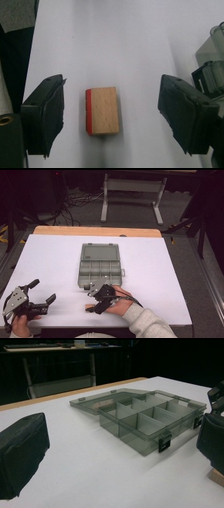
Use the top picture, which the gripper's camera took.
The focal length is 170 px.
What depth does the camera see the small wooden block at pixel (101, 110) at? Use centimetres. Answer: 13.0 cm.
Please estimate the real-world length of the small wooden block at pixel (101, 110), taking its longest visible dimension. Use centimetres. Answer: 3.6 cm.
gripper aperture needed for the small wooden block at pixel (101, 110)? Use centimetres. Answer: 2.4 cm.
